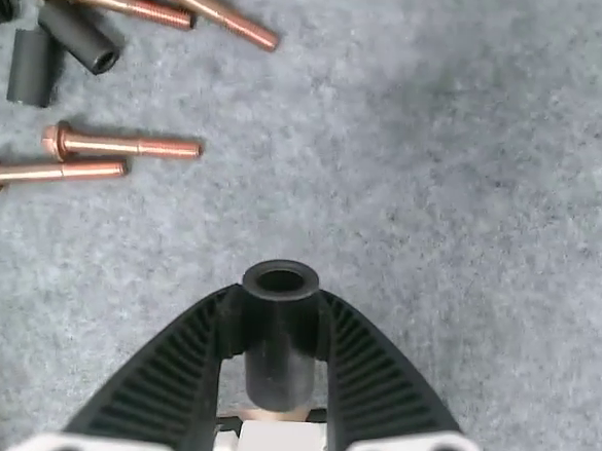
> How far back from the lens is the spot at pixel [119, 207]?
~24.7 centimeters
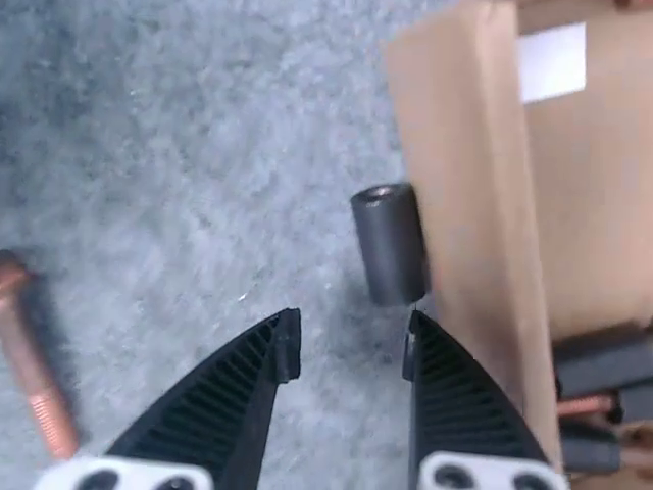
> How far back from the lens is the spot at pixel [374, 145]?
~14.0 centimeters
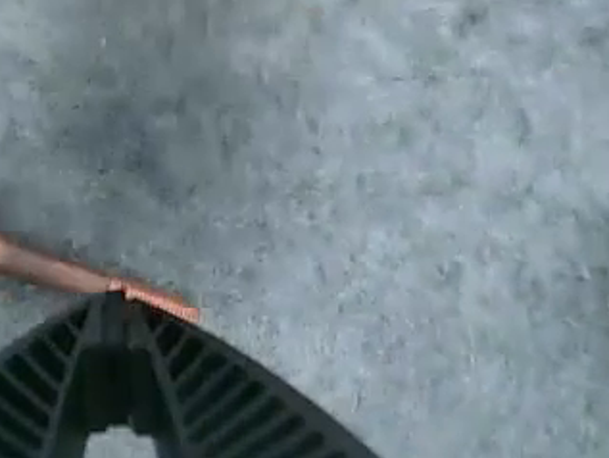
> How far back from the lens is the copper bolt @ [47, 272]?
~22.5 centimeters
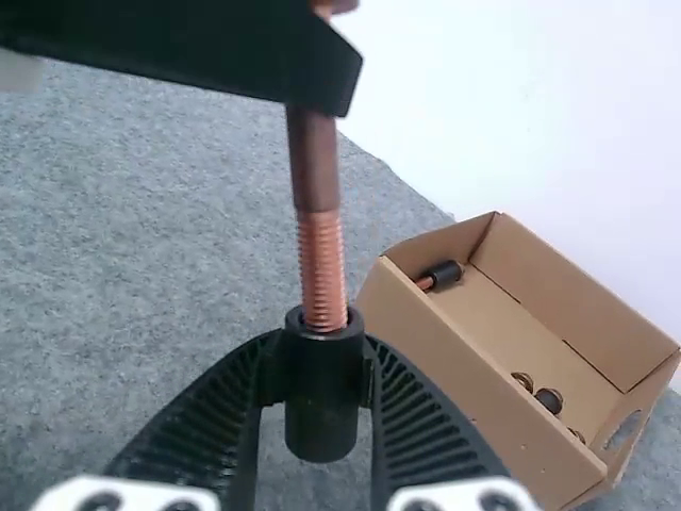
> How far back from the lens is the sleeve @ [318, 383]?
~10.7 centimeters
